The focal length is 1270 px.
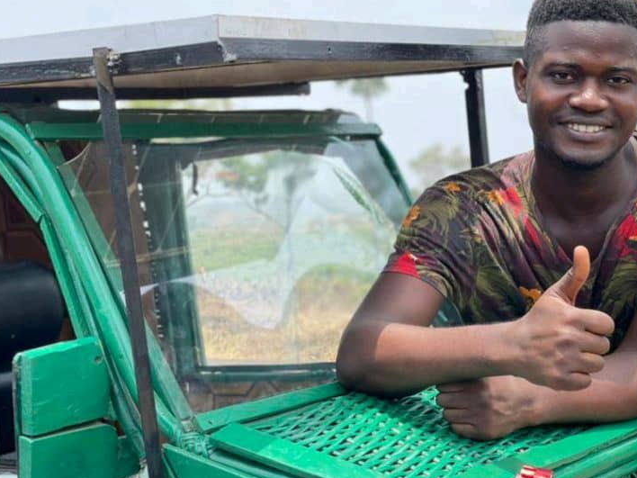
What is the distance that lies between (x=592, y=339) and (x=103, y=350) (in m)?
0.89

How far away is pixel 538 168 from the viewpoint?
2666 millimetres

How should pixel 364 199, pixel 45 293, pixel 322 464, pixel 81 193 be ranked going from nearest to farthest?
pixel 322 464 → pixel 81 193 → pixel 45 293 → pixel 364 199

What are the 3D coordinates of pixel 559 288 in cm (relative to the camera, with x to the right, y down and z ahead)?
(42, 9, 221)

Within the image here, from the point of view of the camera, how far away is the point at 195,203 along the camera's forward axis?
3.55m

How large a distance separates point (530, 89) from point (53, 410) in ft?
3.74

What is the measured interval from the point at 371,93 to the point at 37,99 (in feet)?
80.3

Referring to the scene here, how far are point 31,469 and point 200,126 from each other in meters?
1.24

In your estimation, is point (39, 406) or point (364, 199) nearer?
point (39, 406)

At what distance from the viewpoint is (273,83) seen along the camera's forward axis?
3577mm

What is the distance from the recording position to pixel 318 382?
3357mm

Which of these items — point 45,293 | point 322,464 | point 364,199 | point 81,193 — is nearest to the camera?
point 322,464

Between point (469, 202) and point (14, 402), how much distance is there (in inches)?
40.7

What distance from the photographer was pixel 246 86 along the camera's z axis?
11.8 feet

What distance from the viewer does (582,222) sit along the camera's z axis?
2.62 metres

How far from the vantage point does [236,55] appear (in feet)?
6.94

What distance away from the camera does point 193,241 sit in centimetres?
353

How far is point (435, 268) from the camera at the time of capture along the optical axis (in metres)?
2.60

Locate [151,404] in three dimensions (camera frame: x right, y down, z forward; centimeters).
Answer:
(-29, 29, 223)

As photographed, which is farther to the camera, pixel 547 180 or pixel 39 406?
pixel 547 180

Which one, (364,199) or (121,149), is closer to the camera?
(121,149)

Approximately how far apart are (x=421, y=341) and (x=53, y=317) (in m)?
1.08

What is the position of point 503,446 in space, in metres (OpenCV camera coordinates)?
(0.33, 0.37, 2.25)
